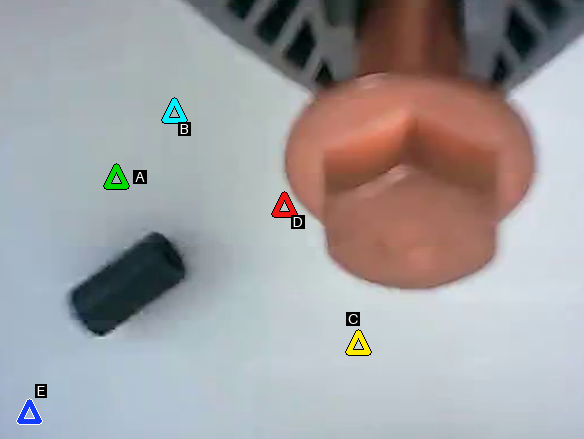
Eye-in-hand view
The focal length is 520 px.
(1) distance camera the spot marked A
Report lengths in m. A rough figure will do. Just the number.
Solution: 0.38
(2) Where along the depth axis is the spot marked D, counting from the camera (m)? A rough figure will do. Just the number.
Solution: 0.37
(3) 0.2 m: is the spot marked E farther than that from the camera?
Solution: Yes.
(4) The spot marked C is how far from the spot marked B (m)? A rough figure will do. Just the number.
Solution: 0.21
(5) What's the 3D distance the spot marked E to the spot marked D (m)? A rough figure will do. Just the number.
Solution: 0.22
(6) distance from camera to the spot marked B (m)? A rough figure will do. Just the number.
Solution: 0.39
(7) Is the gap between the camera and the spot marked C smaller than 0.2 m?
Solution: No.
